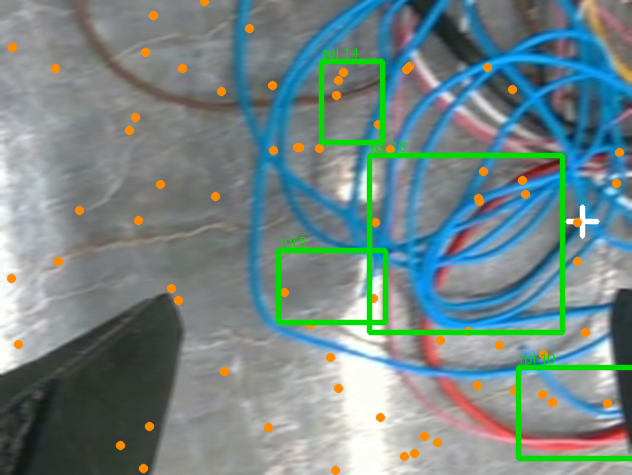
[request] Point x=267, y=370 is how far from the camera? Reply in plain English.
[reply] From where the picture was taken, point x=267, y=370 is about 0.221 m away.
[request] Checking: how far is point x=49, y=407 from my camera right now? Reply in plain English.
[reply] Seen from the camera, point x=49, y=407 lies at a depth of 0.099 m.
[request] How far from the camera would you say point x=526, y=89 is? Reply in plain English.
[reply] Measured from the camera, point x=526, y=89 is 0.209 m away.
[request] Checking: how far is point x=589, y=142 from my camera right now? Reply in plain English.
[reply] Relative to the camera, point x=589, y=142 sits at a depth of 0.218 m.
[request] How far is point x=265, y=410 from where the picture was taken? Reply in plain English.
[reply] In this image, the depth of point x=265, y=410 is roughly 0.223 m.
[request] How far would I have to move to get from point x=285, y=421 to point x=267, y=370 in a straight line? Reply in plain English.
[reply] Taking depth into account, point x=285, y=421 and point x=267, y=370 are 0.016 m apart.
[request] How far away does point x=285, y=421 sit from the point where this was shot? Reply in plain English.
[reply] The range from the camera to point x=285, y=421 is 0.225 m.
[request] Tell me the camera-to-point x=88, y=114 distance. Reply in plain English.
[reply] Point x=88, y=114 lies at roughly 0.202 m from the camera.
